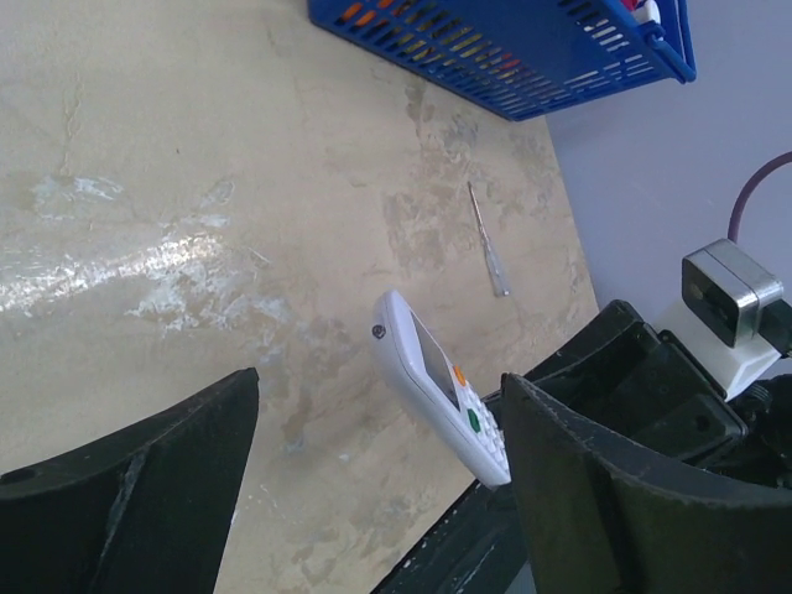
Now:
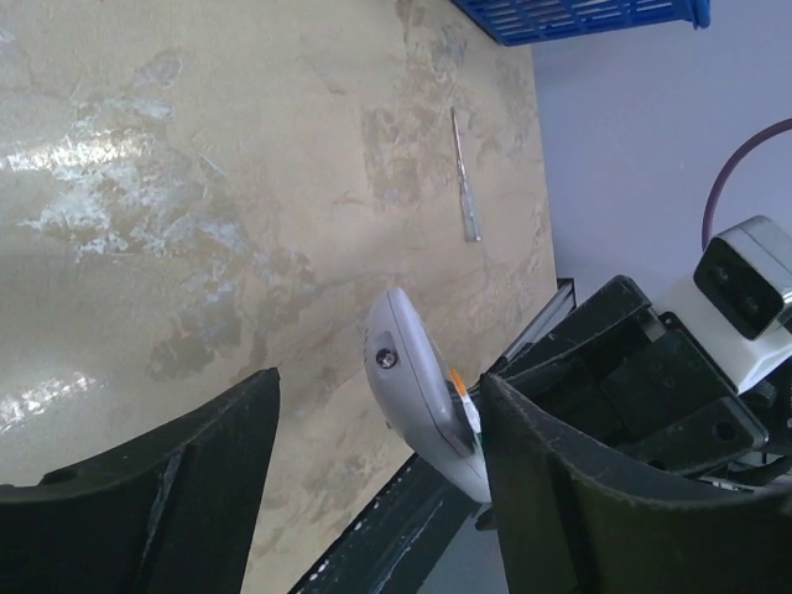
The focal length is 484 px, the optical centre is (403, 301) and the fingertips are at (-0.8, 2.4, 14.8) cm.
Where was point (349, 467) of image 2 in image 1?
[395, 507]
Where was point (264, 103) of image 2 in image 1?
[298, 204]
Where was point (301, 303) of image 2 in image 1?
[339, 361]
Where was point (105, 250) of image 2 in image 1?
[182, 327]
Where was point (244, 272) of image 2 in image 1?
[289, 338]
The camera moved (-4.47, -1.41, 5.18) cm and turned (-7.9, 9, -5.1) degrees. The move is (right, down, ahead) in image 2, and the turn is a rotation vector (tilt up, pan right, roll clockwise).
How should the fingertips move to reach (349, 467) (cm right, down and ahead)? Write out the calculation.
In image 1: (395, 507)
Lens distortion: small
Corrected for the turn = (395, 507) rotated by (7.9, -9, 5.1) degrees = (305, 430)
Disparity in x = 305 - 349 = -44 px
Pixels from centre = 305 - 403 = -98 px
Depth = (focal length × move right - pixels from centre × move ahead) / disparity = (484 × (-4.47) - (-98) × 5.18) / (-44) = (-2163.48 - (-507.64)) / (-44) = -1655.84 / (-44) = 37.6 cm
Right of the camera = (x - centre x) × depth / focal length = (349 - 403) × 37.6 / 484 = -4.2 cm
Down from the camera = (y - centre y) × depth / focal length = (467 - 301) × 37.6 / 484 = 12.9 cm
From the fingertips = (right, down, depth) - fingertips = (-4.2, 12.9, 37.6) - (-0.8, 2.4, 14.8) = (-3.4, 10.5, 22.8) cm
Between the fingers? no
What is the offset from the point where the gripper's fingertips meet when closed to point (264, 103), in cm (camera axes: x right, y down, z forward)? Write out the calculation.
In image 1: (298, 204)
Lens distortion: small
Corrected for the turn = (298, 204) rotated by (7.9, -9, 5.1) degrees = (222, 112)
Disparity in x = 222 - 264 = -42 px
Pixels from centre = 222 - 403 = -181 px
Depth = (focal length × move right - pixels from centre × move ahead) / disparity = (484 × (-4.47) - (-181) × 5.18) / (-42) = (-2163.48 - (-937.58)) / (-42) = -1225.9 / (-42) = 29.2 cm
Right of the camera ≈ -8.6 cm
Down from the camera ≈ -12.0 cm
From the fingertips = (right, down, depth) - fingertips = (-8.6, -12.0, 29.2) - (-0.8, 2.4, 14.8) = (-7.8, -14.4, 14.4) cm
Between the fingers? no
